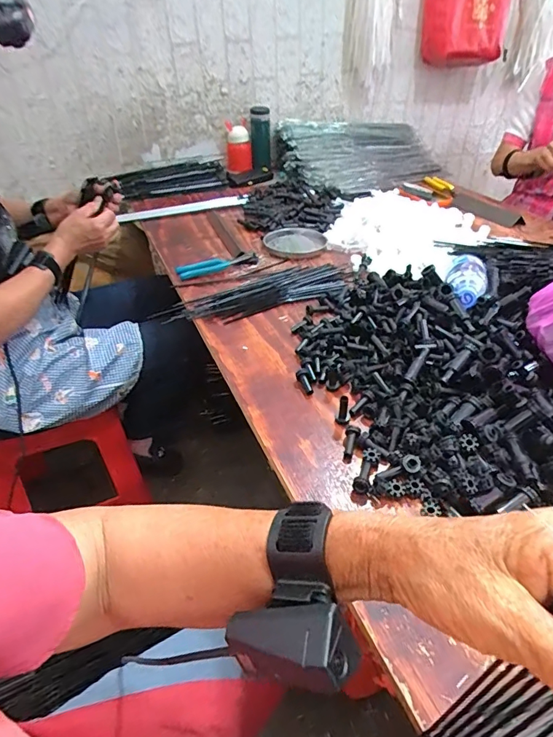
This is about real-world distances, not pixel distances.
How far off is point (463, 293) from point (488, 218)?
1.597ft

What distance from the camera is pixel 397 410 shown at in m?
0.528

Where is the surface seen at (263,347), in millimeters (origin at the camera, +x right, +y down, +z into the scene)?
(-19, -31, 673)

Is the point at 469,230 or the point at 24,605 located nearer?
the point at 24,605

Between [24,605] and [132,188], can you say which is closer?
[24,605]

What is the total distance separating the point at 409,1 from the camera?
1307 mm

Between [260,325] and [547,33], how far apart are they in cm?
151.3

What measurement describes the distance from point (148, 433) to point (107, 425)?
0.351ft

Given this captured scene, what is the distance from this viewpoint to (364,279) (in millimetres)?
808

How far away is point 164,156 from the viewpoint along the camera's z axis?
1349 mm

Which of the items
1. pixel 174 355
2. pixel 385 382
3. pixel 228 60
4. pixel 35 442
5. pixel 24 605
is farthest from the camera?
pixel 228 60

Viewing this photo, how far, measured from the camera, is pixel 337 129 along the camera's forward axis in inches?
53.55

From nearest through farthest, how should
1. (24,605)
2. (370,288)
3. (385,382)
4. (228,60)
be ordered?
(24,605) → (385,382) → (370,288) → (228,60)

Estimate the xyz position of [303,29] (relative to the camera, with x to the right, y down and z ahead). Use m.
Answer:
(0.077, -0.957, 1.271)

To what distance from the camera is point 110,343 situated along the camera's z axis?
0.895m

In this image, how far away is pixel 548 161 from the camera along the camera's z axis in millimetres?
1058

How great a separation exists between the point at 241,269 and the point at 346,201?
39.4cm

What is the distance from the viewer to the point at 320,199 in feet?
3.598

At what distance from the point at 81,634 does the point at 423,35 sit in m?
1.691

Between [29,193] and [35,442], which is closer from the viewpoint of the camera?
[35,442]

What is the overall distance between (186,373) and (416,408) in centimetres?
58.9

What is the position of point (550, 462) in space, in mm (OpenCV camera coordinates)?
(272, 93, 446)

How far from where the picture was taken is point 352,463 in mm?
501
